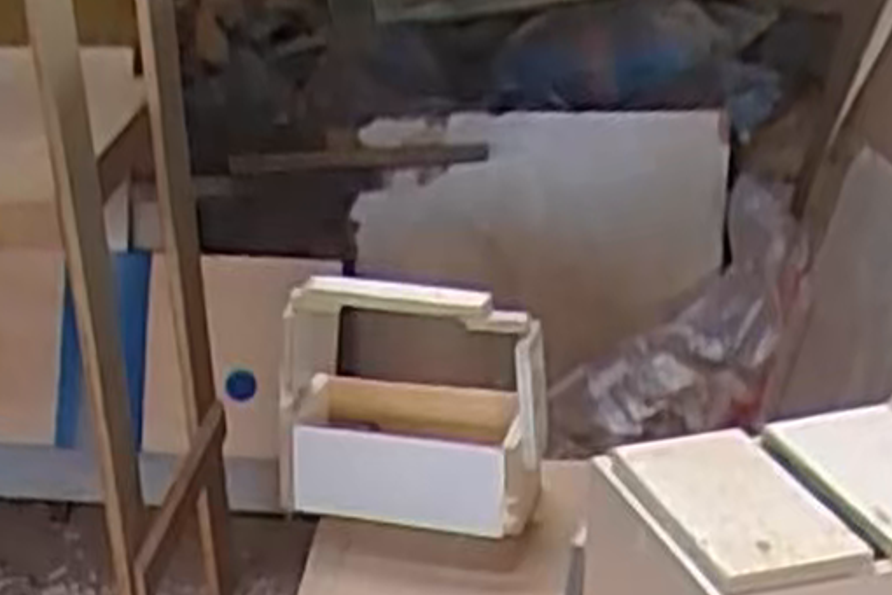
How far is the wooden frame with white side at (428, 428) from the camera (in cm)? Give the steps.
Edges: (278, 410), (546, 410)
Real span ~ 17.6 cm
Apparent span = 546 - 278 = 268 px
Focal length ~ 1390 px
Distance from the camera = focal length * real span / apparent span = 1390 * 17.6 / 268 = 91.3 cm
